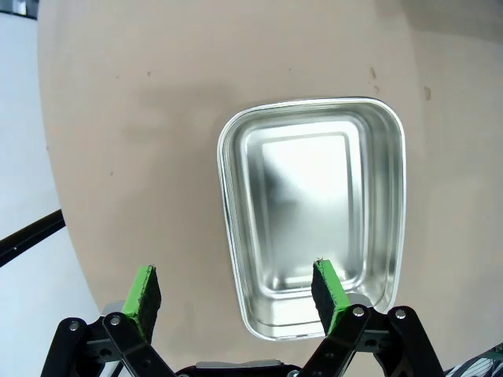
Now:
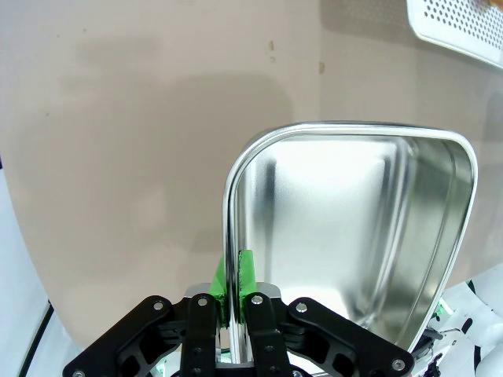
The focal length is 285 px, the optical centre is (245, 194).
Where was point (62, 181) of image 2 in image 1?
[142, 247]
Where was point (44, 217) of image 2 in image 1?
[122, 284]
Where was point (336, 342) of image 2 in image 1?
on the gripper
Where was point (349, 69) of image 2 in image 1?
[454, 92]
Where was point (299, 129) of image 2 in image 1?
moved
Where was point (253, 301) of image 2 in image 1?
on the gripper
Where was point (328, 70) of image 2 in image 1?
[434, 96]
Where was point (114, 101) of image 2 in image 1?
[197, 154]
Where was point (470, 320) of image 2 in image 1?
out of view
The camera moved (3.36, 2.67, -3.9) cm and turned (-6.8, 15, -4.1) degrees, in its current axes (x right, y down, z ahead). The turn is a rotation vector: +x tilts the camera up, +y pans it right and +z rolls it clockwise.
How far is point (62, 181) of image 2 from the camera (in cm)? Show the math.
Same point in image 1: (142, 247)
Lens distortion: too large to triangulate
Depth ≈ 27.4 cm
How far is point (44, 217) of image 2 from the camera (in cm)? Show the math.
Same point in image 1: (122, 284)
Lens distortion: too large to triangulate
Depth ≈ 28.5 cm
